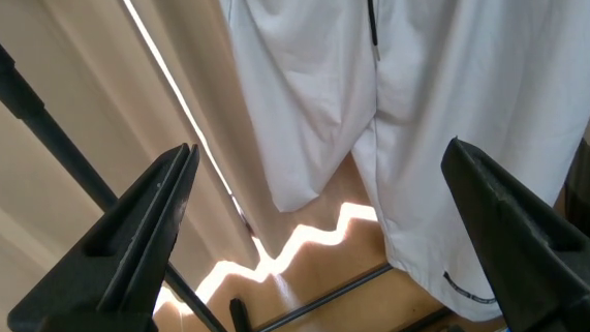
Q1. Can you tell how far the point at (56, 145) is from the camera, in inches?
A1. I'd estimate 13.4 in.

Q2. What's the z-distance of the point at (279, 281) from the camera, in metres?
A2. About 0.902 m.

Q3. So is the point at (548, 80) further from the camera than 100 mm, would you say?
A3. yes

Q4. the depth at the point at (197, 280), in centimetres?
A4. About 91.3 cm.

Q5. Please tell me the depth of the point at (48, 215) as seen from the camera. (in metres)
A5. That's 0.643 m.

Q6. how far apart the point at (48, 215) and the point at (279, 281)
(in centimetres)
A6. About 55.1 cm.

